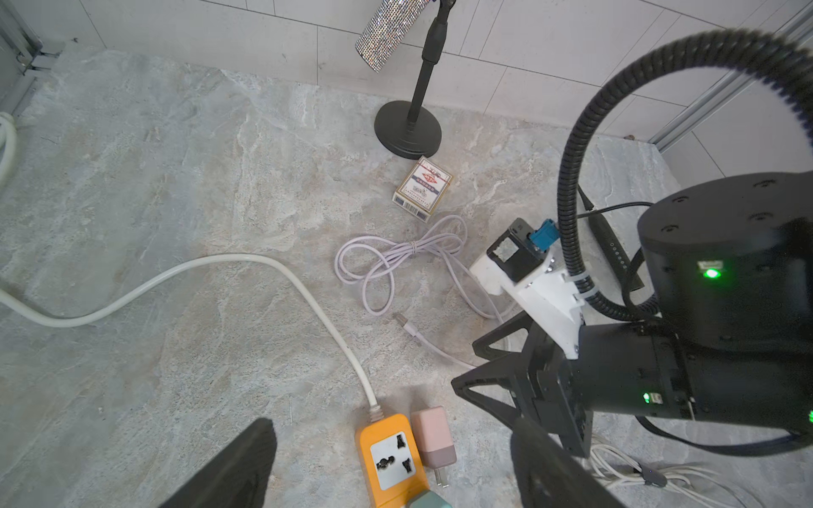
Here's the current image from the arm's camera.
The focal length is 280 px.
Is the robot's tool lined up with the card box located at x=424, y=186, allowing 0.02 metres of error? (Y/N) N
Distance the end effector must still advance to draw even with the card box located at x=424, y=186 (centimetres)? 34.6 centimetres
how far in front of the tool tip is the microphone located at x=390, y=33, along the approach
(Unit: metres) 0.331 metres
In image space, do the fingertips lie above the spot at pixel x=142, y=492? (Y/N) Y
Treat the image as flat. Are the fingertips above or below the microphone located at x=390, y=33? below
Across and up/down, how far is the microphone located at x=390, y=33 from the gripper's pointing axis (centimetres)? 0.5 centimetres to the left, then 16.3 centimetres up
